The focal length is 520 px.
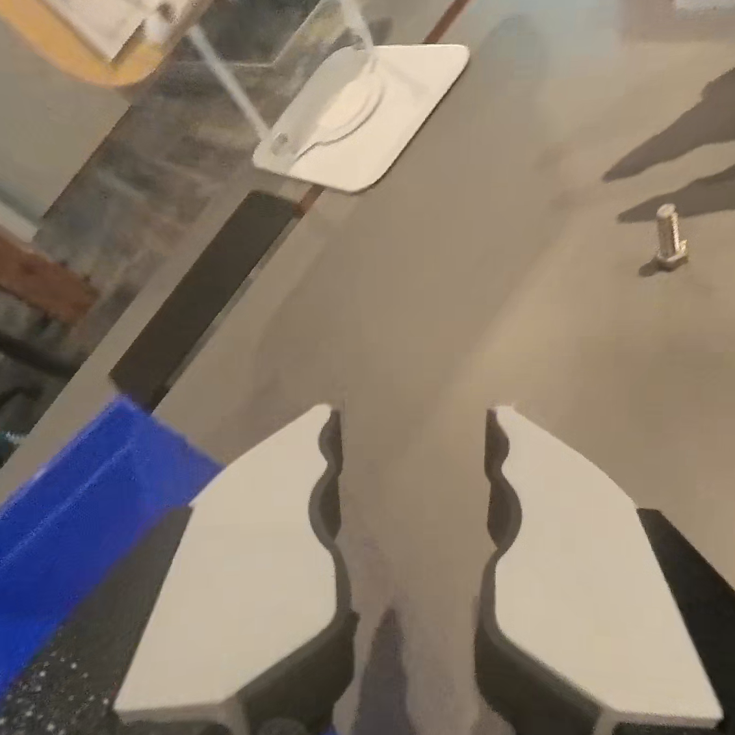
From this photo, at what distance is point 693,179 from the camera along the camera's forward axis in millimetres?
314

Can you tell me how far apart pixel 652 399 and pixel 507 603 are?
8.97 inches

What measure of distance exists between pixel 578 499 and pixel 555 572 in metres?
0.020

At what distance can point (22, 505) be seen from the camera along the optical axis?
350 mm

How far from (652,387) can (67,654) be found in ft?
0.892

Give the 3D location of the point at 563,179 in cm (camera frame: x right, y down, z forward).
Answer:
(13.7, -12.4, 37.2)

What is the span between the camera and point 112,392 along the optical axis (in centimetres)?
56.6

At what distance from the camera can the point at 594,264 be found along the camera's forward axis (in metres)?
0.322

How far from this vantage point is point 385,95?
1.806 feet

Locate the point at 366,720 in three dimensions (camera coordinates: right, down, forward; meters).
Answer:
(0.000, 0.186, 0.249)

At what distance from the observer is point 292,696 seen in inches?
2.48

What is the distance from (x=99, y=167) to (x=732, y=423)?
3.770 metres

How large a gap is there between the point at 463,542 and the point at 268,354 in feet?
0.817

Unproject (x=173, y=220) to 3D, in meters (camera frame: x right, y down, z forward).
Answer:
(-0.814, -0.597, 2.501)

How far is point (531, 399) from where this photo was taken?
0.296 m

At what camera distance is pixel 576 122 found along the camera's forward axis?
394mm

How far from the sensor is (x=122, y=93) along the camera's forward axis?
11.813 ft
